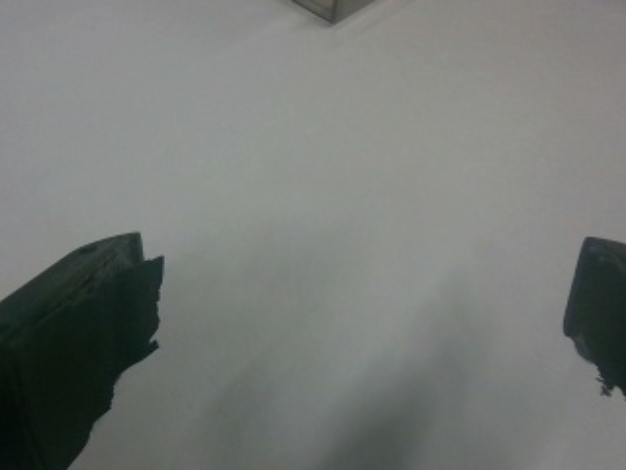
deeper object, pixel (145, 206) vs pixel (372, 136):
pixel (372, 136)
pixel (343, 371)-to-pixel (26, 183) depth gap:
26 mm
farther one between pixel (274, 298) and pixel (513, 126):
pixel (513, 126)
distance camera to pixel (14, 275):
137 mm
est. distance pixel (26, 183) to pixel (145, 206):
45 mm
